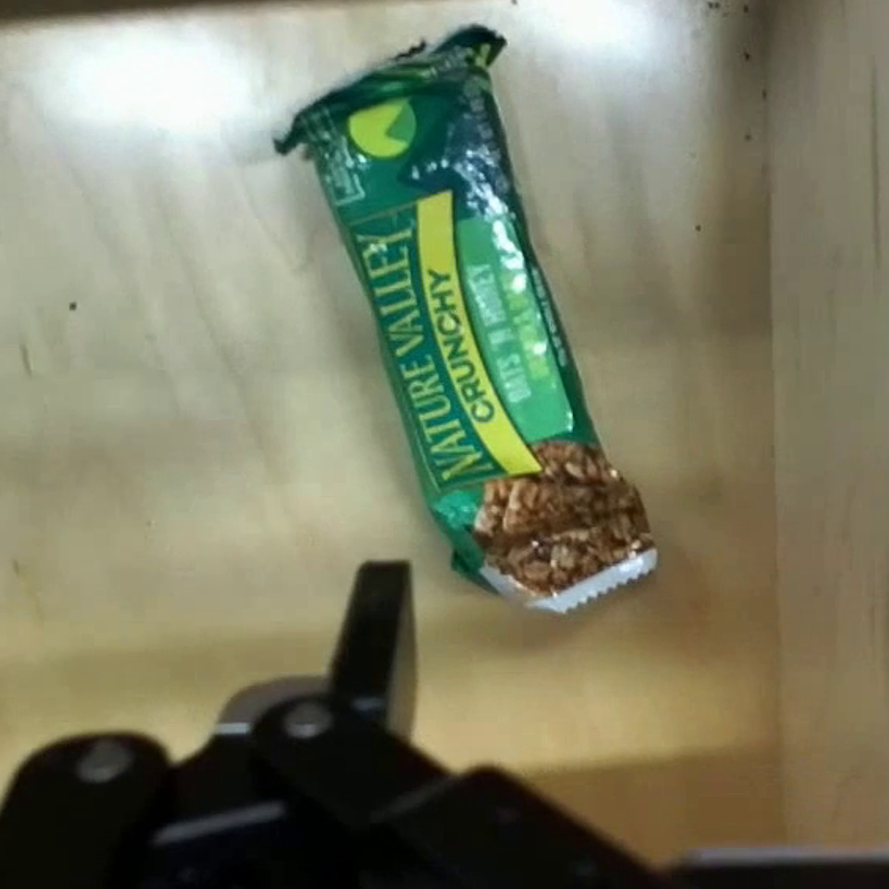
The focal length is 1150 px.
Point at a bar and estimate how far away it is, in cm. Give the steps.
Pixel: (475, 335)
Edge pixels: (378, 64), (602, 596)
Size in the image = √((602 - 378)² + (596 - 64)²) = 577 px
Physical size ≈ 13.5 cm
Distance from the camera = focal length × physical size / size in the image = 1150 × 13.5 / 577 = 26.9 cm
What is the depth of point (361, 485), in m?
0.29
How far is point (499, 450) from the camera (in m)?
0.26
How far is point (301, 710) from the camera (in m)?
0.12
